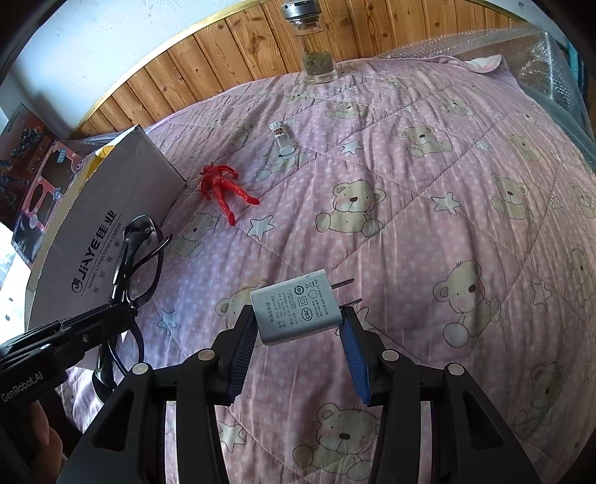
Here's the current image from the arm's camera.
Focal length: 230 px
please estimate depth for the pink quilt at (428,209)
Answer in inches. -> 6.8 inches.
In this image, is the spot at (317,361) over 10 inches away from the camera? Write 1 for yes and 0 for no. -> 0
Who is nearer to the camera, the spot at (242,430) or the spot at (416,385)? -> The spot at (416,385).
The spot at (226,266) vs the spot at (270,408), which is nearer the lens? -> The spot at (270,408).
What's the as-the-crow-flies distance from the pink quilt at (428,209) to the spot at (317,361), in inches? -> 6.0 inches.
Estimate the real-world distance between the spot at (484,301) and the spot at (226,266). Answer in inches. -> 8.7 inches.
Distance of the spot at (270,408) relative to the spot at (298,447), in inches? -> 1.4 inches.
